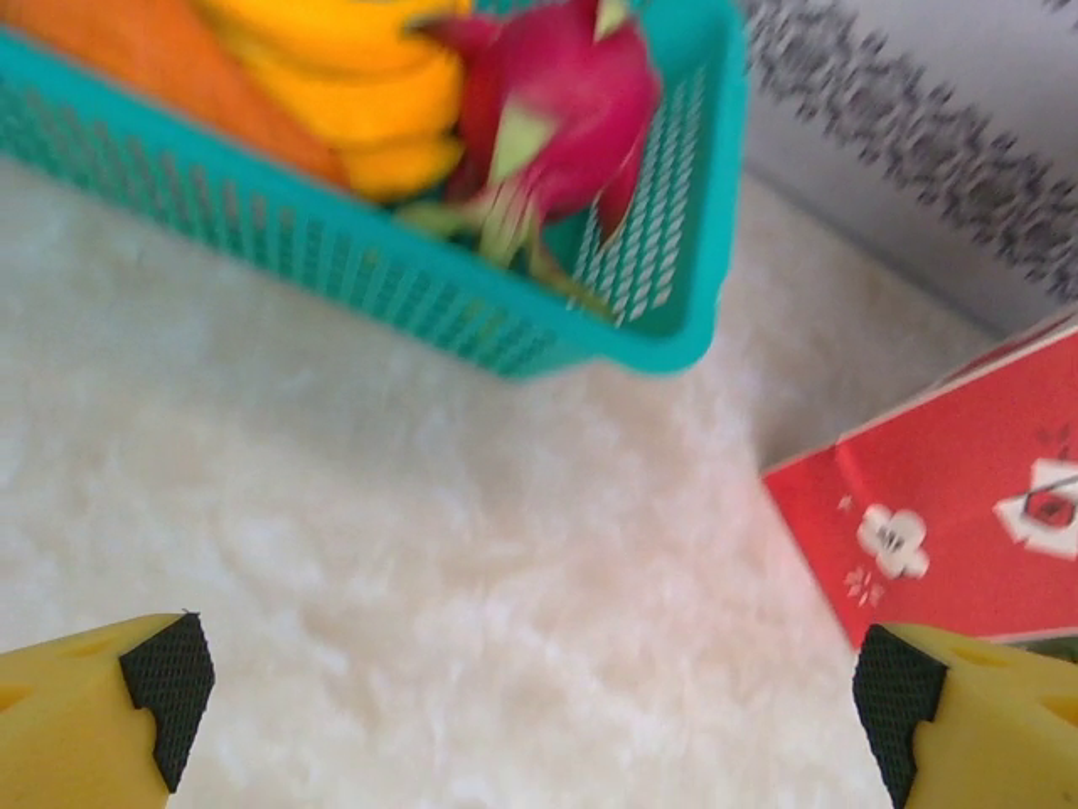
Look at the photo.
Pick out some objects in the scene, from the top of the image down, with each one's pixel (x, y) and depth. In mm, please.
- orange carrot: [162, 51]; 226 mm
- yellow banana bunch: [386, 98]; 312 mm
- pink dragon fruit: [561, 100]; 288 mm
- teal plastic basket: [662, 278]; 282 mm
- red box: [955, 509]; 289 mm

